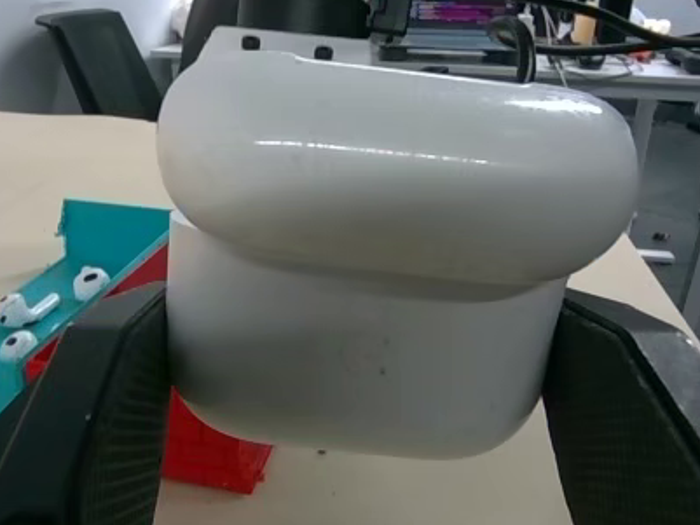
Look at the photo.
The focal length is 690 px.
Seen from the camera, which is farther off, the surface at (329, 74) or the surface at (126, 274)? the surface at (126, 274)
Which one is more distant from the lens: the surface at (500, 302) or the surface at (2, 288)? the surface at (2, 288)
Given the surface at (264, 14) and the surface at (435, 210), return the one farther from the camera. the surface at (264, 14)
If you stretched a string from the surface at (500, 302) straight to the surface at (264, 14), how long would it be? 0.204 meters
Guess how far the surface at (391, 278) is from the lens. 0.081 meters
